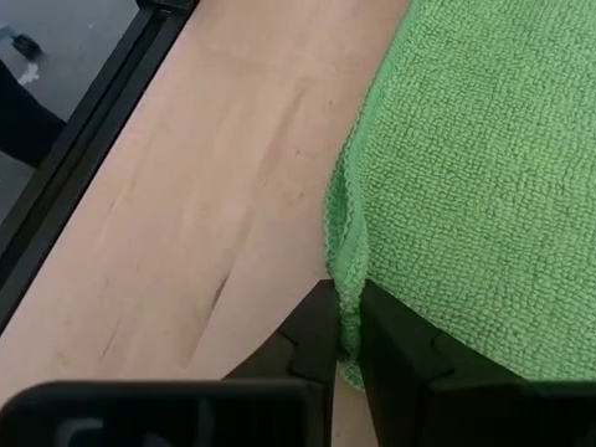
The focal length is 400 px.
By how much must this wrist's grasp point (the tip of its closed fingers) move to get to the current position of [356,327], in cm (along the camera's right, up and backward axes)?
(-0.1, -0.6, 1.4)

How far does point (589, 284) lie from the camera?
98 mm

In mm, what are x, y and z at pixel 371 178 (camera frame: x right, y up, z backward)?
(21, 13, -115)

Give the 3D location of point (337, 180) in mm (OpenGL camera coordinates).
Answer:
(12, 12, -117)

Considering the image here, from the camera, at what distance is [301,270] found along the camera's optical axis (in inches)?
4.51

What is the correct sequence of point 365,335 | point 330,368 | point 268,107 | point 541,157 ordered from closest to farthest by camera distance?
1. point 330,368
2. point 365,335
3. point 541,157
4. point 268,107

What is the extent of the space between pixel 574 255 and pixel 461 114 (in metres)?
0.050

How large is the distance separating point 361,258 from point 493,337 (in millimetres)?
37

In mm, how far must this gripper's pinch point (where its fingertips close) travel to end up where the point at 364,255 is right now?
11

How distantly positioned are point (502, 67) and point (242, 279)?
10.3 centimetres

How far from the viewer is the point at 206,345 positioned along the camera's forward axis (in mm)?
111

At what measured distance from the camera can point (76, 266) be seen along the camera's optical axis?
123 mm

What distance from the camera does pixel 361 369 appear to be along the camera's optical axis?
0.315 ft

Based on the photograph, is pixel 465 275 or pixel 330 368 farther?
pixel 465 275

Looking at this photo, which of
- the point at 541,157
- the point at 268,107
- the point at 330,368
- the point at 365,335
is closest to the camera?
the point at 330,368

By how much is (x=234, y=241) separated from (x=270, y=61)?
0.065 m

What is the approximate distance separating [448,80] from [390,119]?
2.4 cm

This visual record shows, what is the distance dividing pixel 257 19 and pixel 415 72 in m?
0.061

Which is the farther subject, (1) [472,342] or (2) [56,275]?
(2) [56,275]

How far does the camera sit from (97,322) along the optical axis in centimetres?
11.6

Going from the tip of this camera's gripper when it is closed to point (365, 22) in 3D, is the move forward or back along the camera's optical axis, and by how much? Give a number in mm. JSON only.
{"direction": "forward", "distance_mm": 32}

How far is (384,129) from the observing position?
12.0cm

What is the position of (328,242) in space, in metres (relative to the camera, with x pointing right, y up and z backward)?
(0.009, -0.005, -0.111)

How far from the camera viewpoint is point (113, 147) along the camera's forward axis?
0.135 m

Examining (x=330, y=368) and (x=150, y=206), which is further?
(x=150, y=206)

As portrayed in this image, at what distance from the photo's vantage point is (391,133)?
0.119 m

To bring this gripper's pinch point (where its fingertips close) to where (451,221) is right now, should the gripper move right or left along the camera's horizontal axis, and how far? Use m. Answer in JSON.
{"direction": "right", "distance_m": 0.026}
